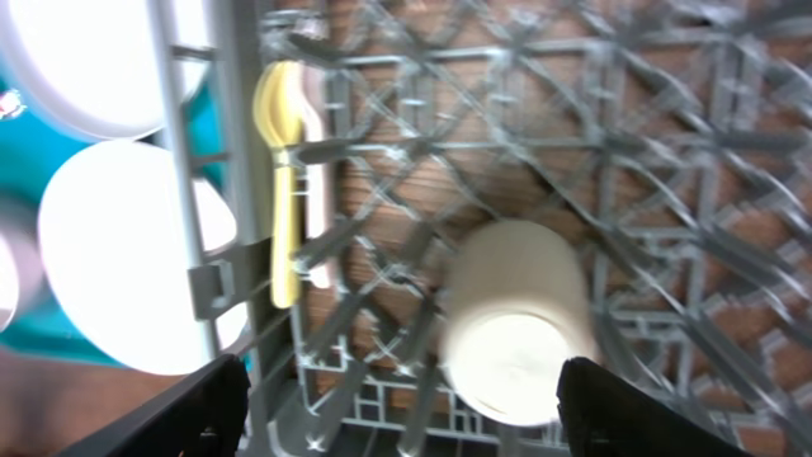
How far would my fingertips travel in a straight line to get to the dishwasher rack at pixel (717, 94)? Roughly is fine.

228mm

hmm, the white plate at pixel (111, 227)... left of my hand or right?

left

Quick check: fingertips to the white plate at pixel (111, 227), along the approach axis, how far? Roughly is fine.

225mm

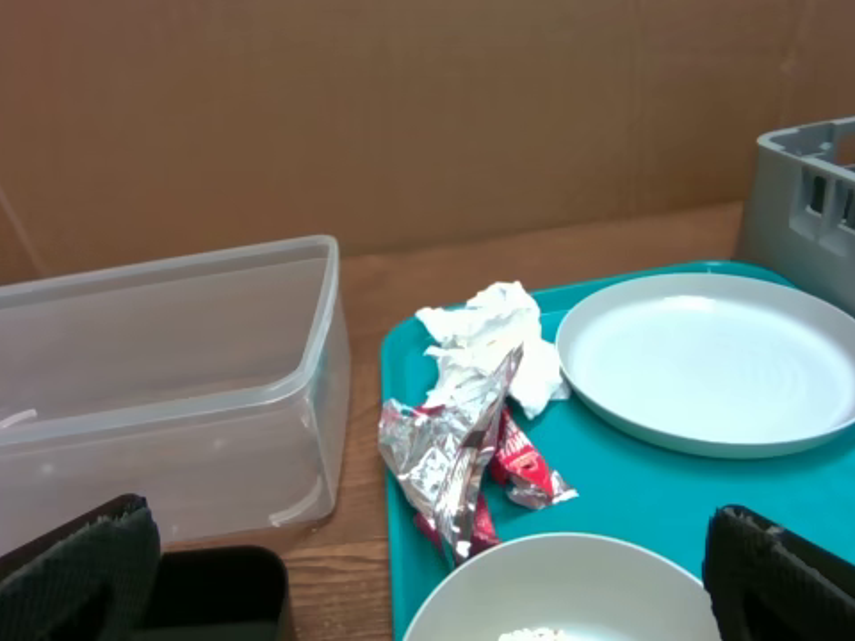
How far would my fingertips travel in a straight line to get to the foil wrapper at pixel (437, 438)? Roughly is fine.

195mm

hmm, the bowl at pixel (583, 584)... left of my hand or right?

right

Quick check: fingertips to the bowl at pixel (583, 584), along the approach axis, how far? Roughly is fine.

87mm

